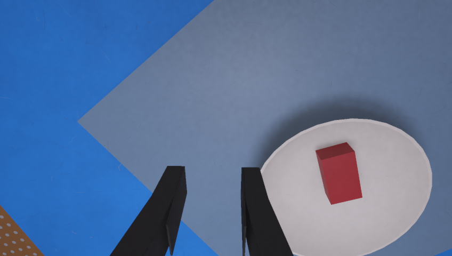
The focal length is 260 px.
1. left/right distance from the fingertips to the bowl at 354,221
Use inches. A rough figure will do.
right: 6
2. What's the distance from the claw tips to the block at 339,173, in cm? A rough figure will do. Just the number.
19
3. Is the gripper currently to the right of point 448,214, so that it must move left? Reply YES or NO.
NO
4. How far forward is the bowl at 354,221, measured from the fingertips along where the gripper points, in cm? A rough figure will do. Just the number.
12
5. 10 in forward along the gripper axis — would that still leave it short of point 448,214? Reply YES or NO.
NO
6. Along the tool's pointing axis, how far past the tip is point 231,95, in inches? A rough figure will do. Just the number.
6
